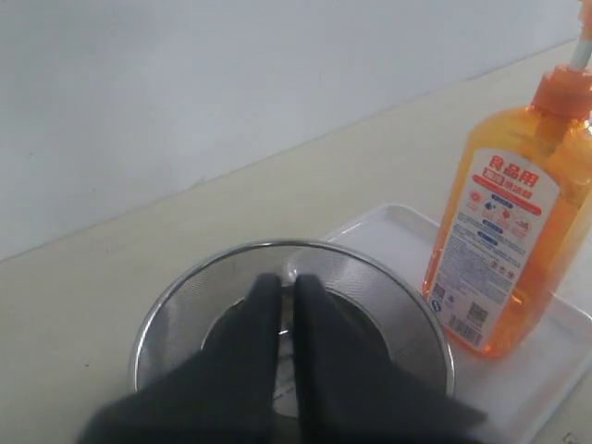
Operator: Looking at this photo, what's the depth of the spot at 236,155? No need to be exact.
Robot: 63 centimeters
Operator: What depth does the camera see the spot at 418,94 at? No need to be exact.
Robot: 81 centimeters
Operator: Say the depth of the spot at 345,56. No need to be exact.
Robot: 66 centimeters
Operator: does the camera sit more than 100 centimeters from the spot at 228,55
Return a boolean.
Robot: false
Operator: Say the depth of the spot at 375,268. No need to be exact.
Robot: 39 centimeters
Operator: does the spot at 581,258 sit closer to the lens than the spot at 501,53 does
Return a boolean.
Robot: true
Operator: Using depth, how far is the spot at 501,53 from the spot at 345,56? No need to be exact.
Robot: 42 centimeters
